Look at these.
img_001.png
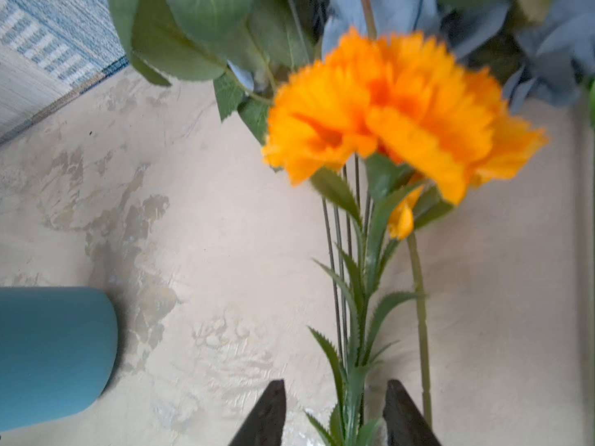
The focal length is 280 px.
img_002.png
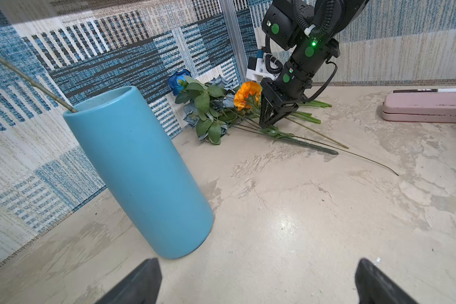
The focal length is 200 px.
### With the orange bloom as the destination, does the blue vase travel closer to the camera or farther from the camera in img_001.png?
closer

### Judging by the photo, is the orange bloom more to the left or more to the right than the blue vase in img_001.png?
right

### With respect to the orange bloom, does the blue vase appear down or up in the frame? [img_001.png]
down

